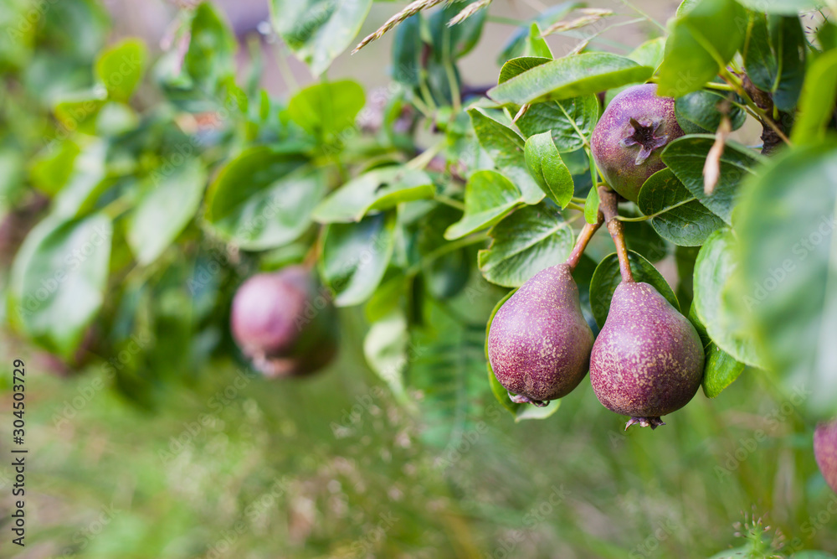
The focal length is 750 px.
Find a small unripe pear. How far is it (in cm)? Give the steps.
Pixel: (645, 357)
Opposite edges: (640, 283), (652, 427)
Span in the image = sqrt((652 - 640)**2 + (427 - 283)**2) = 144 px
Real span ~ 5.4 cm
Depth = focal length * real span / span in the image = 750 * 5.4 / 144 = 28.1 cm
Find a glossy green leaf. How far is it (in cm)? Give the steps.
Pixel: (570, 78)
Opposite edges: (488, 93), (652, 68)
Span in the image = sqrt((652 - 488)**2 + (93 - 68)**2) = 166 px
Real span ~ 6.2 cm
Depth = focal length * real span / span in the image = 750 * 6.2 / 166 = 28.0 cm
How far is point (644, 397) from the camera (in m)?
0.275
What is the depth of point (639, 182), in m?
0.302
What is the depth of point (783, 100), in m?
0.280
